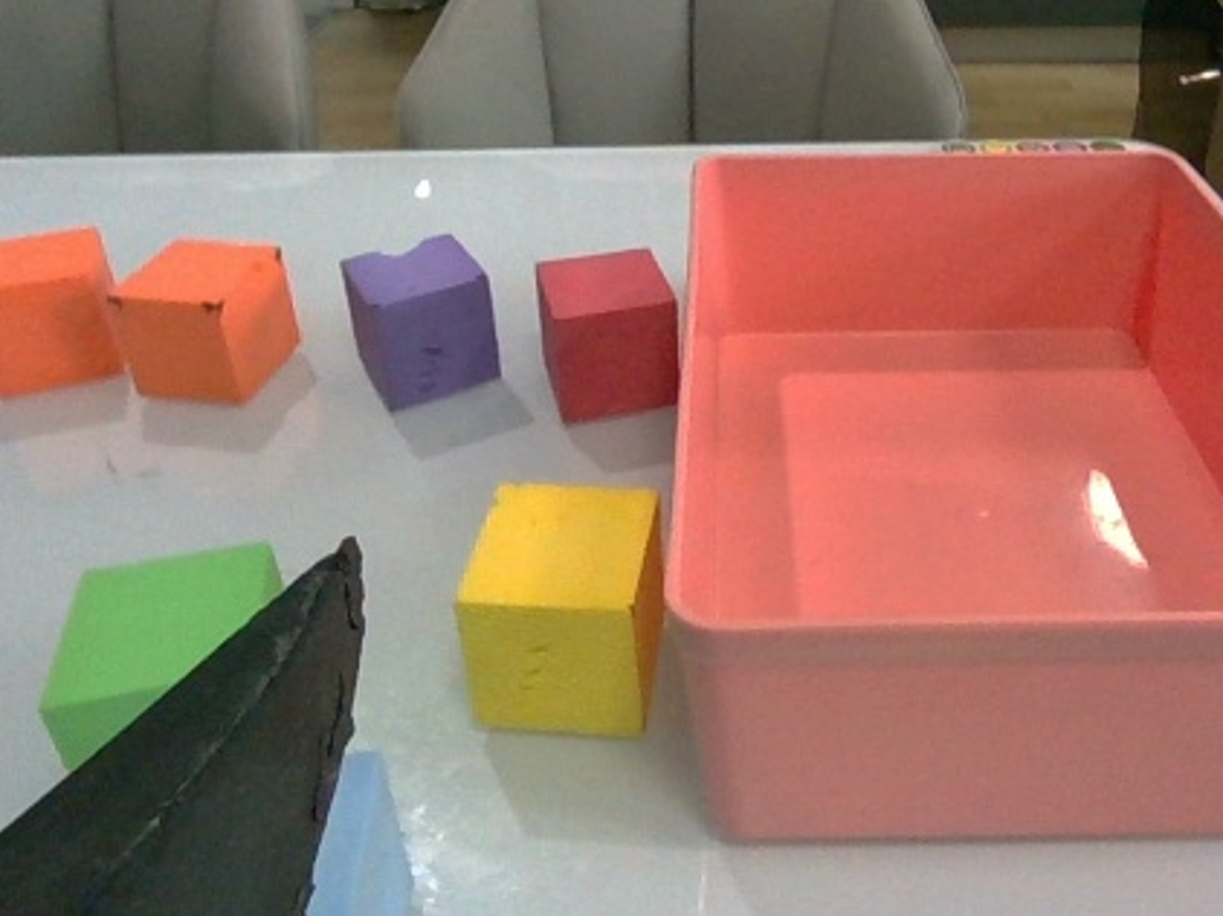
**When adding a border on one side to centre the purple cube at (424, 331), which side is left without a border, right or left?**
right

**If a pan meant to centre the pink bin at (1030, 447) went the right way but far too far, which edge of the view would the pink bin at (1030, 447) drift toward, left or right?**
left

